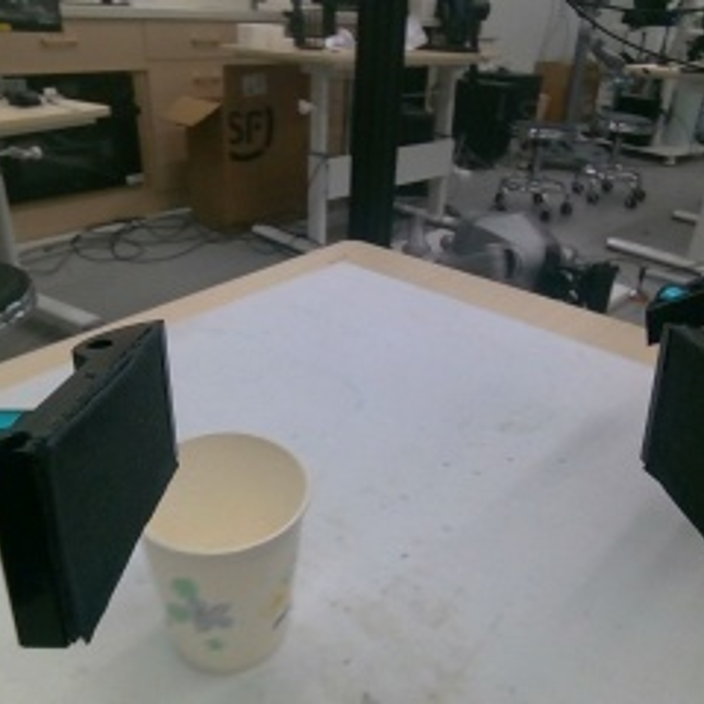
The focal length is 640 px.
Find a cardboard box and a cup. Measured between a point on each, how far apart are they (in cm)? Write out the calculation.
Cardboard box: pixel (244, 127), depth ≈ 243.3 cm
Cup: pixel (224, 523), depth ≈ 28.0 cm
Gap in the image plane ≈ 98.7 cm
Depth gap = 243.3 - 28.0 = 215.3 cm
Total distance = √(gap in the image plane² + depth gap²) = √(98.7² + 215.3²) = 236.8 cm
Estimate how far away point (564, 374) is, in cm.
50.5
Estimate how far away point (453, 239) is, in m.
2.192
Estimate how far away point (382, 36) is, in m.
1.290
